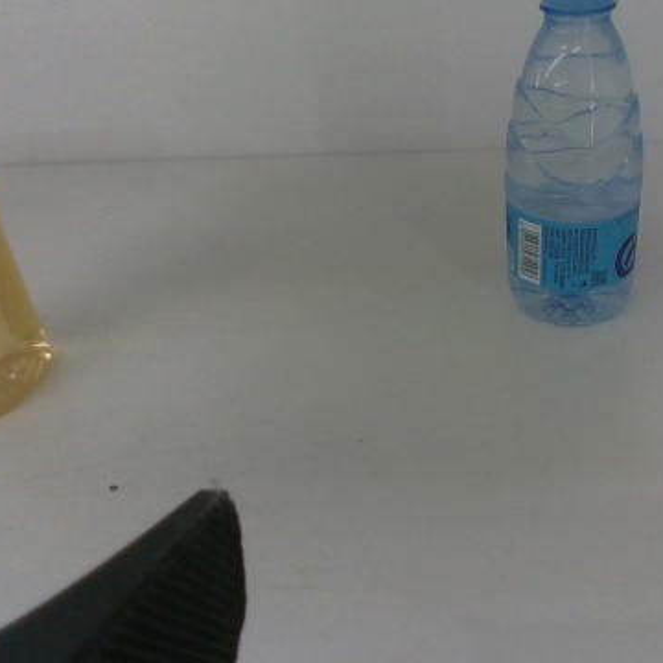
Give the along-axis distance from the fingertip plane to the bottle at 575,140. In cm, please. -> 27.1 cm
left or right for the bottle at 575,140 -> right
